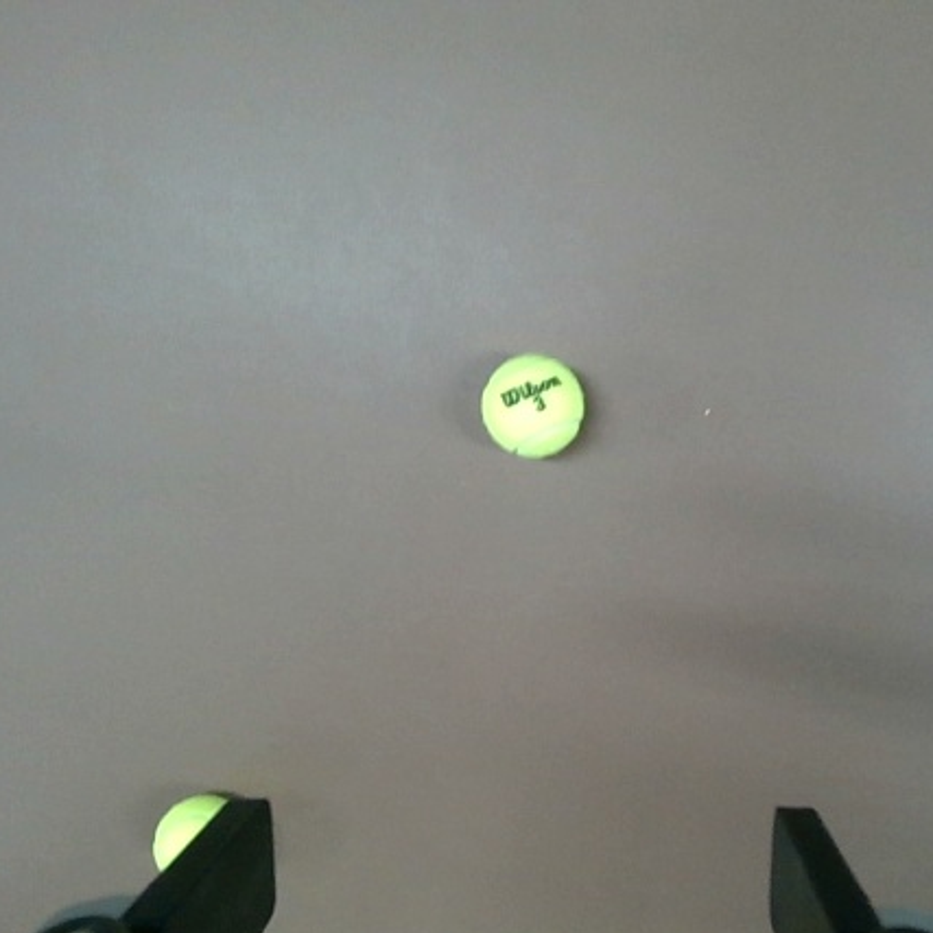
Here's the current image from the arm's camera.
From the viewpoint of this photo, the ball near [534, 398] is 0.56 metres away.
